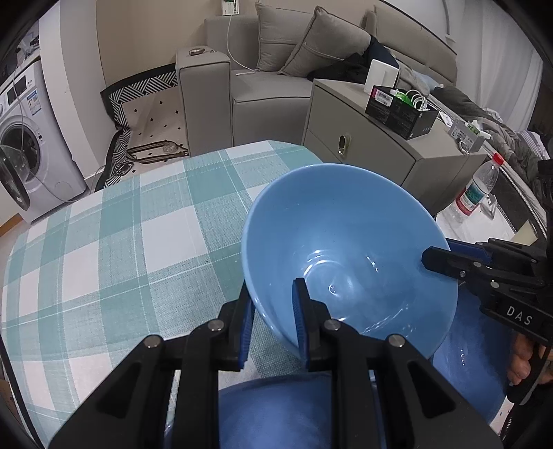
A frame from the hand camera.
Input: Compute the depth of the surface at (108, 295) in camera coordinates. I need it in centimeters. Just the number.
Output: 18.0
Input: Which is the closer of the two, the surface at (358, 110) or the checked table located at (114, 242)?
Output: checked table located at (114, 242)
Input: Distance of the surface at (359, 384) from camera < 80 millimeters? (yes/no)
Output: Yes.
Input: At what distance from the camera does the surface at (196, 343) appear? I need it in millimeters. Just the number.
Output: 66
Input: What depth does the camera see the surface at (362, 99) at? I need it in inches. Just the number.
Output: 18.4
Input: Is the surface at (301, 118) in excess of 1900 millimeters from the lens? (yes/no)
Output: No.
